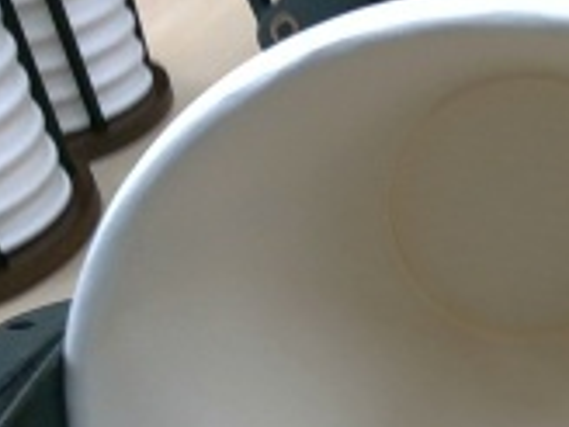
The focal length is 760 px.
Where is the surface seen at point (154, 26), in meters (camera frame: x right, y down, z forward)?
(-0.080, -0.118, 0.506)

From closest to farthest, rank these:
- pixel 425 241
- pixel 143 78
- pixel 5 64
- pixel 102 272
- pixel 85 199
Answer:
pixel 102 272
pixel 425 241
pixel 5 64
pixel 85 199
pixel 143 78

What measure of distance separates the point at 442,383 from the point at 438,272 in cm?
1.8

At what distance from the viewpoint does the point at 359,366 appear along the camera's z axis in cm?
9.3

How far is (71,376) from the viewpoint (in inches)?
2.84

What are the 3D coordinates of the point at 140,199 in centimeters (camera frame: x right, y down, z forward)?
(-1.2, -0.1, 6.4)

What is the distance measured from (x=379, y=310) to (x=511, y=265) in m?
0.02

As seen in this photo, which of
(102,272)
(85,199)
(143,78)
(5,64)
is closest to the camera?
(102,272)

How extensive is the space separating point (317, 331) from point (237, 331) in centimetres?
1.2

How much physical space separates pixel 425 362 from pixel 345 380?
1.5 centimetres

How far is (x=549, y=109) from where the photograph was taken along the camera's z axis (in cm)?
9.3

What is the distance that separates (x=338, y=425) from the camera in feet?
0.29

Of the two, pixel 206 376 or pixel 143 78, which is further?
pixel 143 78

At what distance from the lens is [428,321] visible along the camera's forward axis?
0.11 metres

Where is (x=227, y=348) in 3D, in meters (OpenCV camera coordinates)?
(-0.006, 0.015, 0.082)

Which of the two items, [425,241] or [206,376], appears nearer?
[206,376]

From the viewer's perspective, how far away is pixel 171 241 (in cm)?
7.1

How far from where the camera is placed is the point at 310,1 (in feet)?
0.41

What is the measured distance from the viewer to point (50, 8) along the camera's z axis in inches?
13.31

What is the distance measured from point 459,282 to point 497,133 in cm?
2.5

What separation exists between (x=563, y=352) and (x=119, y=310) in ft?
0.20

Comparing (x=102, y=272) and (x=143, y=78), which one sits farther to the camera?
(x=143, y=78)

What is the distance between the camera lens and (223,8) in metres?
0.51
